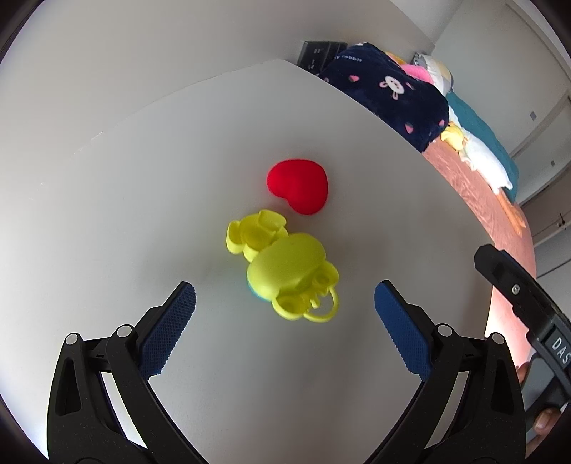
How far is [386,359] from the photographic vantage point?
0.134 meters

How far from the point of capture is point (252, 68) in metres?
0.259

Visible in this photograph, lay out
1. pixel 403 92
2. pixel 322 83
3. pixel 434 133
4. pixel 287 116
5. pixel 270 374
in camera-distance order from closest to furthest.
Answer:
pixel 270 374 < pixel 287 116 < pixel 322 83 < pixel 403 92 < pixel 434 133

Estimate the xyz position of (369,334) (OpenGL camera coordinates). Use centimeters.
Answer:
(6.1, -7.9, -14.0)

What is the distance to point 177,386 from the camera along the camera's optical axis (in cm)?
9.5

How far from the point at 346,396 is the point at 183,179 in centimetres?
20.2

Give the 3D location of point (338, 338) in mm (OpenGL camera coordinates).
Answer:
(36, -76, -134)

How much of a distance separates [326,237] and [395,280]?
0.236 ft

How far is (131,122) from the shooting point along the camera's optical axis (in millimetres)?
166

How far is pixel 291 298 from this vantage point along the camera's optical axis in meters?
0.115

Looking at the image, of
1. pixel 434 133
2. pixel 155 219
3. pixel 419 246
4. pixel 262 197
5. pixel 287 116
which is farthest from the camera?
pixel 434 133

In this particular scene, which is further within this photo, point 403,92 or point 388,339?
point 403,92

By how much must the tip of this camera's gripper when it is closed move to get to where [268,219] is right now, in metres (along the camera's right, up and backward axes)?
(-0.012, 0.040, -0.014)

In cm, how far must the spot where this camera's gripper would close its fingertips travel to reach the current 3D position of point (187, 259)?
6.6

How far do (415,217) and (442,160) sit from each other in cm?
95.1

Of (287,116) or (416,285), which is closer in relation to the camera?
(416,285)

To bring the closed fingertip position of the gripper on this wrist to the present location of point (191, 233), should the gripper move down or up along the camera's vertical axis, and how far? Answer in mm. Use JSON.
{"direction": "up", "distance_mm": 30}

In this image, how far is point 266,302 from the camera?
0.440 feet

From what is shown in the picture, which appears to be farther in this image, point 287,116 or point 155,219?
point 287,116

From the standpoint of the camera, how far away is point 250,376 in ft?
0.362

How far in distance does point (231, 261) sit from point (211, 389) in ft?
0.282

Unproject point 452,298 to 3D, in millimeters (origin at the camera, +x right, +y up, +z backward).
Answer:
(177, -76, -175)

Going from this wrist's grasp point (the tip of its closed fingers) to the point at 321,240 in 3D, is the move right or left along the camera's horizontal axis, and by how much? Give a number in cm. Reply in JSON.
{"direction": "right", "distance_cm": 2.7}

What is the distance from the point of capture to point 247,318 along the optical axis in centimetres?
12.7

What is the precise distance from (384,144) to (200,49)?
0.837ft

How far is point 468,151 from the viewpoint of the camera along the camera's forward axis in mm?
955

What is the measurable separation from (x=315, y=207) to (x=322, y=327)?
0.085 meters
